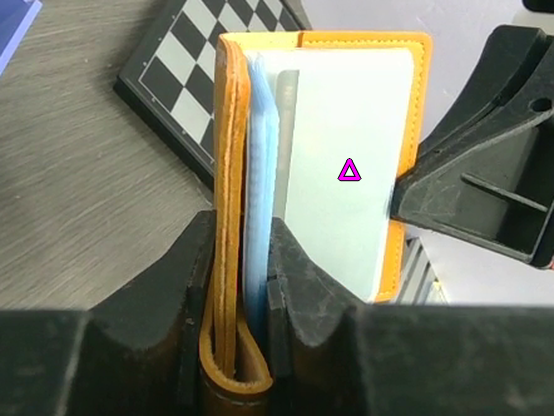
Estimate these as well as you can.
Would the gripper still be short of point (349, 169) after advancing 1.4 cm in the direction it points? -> Yes
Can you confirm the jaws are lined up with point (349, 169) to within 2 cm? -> No
